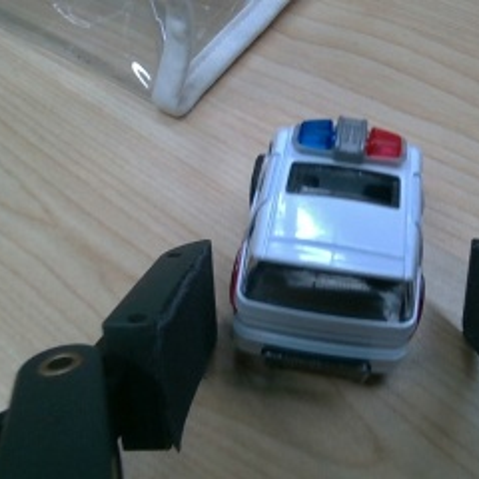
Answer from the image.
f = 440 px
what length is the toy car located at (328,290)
approximately 5.1 cm
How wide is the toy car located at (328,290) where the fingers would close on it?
approximately 3.2 cm
